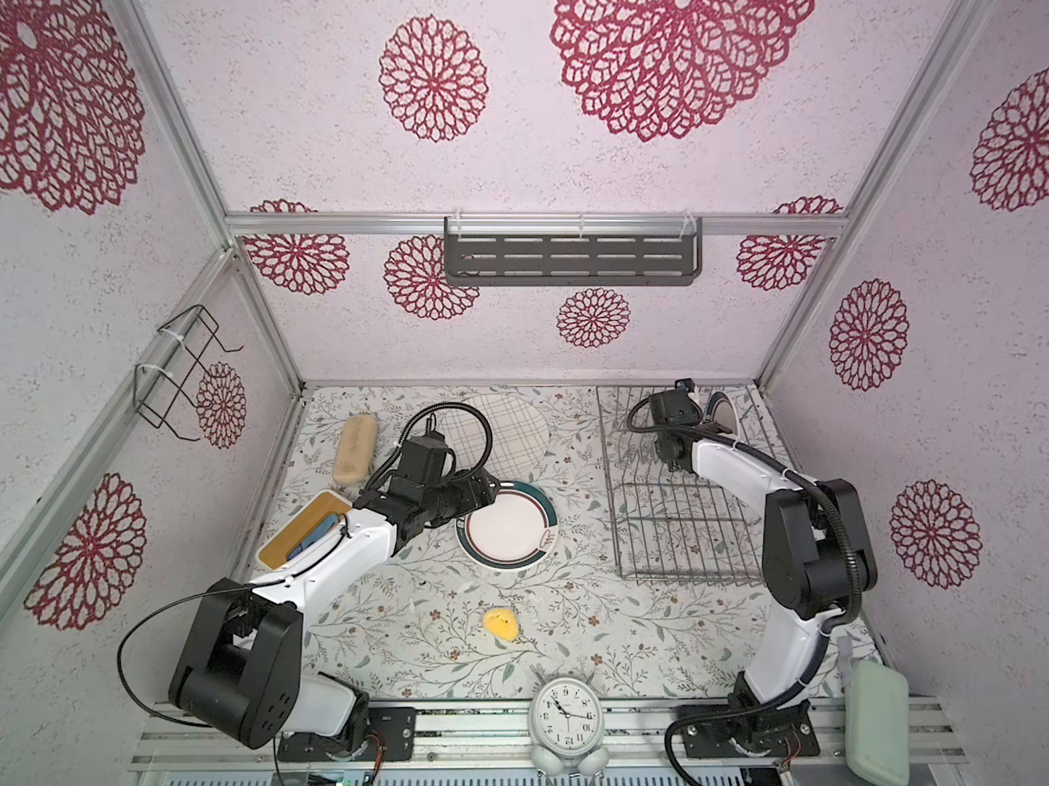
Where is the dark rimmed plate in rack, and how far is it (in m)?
(720, 404), 1.048 m
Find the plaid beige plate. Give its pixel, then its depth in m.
(520, 437), 1.123 m
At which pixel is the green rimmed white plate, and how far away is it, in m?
(502, 551), 0.936 m
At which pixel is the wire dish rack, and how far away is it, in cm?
(669, 525), 97.8 cm
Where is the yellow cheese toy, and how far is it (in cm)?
(502, 621), 84.4 cm
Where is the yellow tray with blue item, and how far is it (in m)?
(325, 505), 0.951 m
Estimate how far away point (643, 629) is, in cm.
86.2
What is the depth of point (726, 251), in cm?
102.0
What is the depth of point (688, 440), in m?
0.712
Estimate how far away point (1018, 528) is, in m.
0.666
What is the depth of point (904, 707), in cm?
75.5
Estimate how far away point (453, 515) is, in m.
0.790
